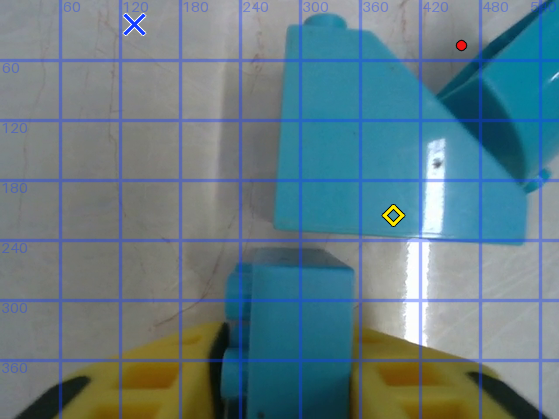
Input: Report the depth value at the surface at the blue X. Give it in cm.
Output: 9.3
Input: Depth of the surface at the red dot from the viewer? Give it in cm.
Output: 9.4
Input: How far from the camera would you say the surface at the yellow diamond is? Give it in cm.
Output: 6.3
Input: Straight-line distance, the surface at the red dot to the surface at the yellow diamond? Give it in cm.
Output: 6.4
